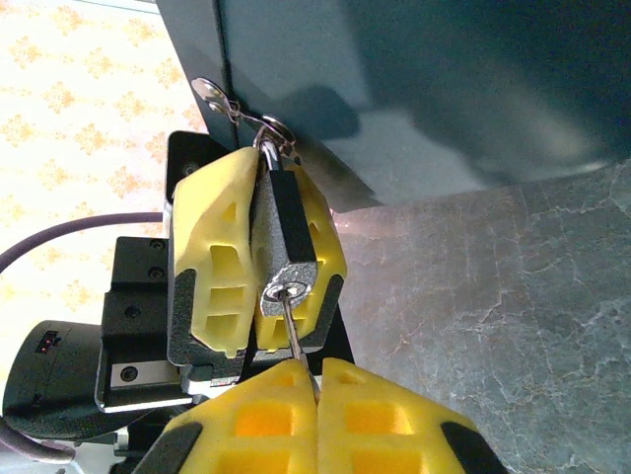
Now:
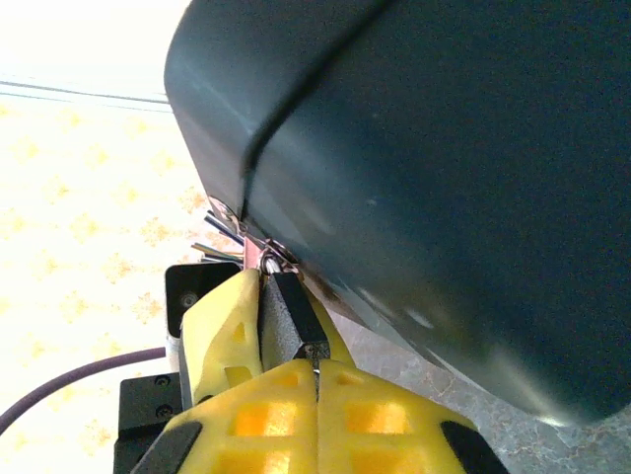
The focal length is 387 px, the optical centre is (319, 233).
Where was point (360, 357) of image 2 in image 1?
[348, 288]
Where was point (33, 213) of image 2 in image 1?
[38, 122]
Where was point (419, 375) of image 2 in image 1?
[394, 313]
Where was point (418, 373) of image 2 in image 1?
[393, 311]
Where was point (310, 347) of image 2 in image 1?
moved
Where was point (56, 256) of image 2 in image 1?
[65, 167]
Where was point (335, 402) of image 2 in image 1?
on the gripper
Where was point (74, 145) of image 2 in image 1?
[75, 50]
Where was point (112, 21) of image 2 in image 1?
out of view
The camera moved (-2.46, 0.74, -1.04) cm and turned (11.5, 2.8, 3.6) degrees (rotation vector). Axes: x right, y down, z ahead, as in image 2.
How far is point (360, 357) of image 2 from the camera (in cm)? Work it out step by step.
Same point in image 1: (348, 288)
Lens distortion: small
Without the rotation = (348, 288) rotated by (-11.5, -2.8, -3.6) degrees = (336, 369)
Parallax in x = 336 - 360 = -24 px
Pixels from centre = 336 - 319 = 17 px
Depth = (focal length · move right - pixels from centre · move ahead) / parallax = (387 · (-2.46) - 17 · (-1.04)) / (-24) = (-952.02 - (-17.68)) / (-24) = -934.34 / (-24) = 38.9 cm
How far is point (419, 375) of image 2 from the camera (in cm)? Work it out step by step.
Same point in image 1: (394, 313)
Lens distortion: small
Without the rotation = (394, 313) rotated by (-11.5, -2.8, -3.6) degrees = (386, 393)
Parallax in x = 386 - 419 = -33 px
Pixels from centre = 386 - 319 = 67 px
Depth = (focal length · move right - pixels from centre · move ahead) / parallax = (387 · (-2.46) - 67 · (-1.04)) / (-33) = (-952.02 - (-69.68)) / (-33) = -882.34 / (-33) = 26.7 cm
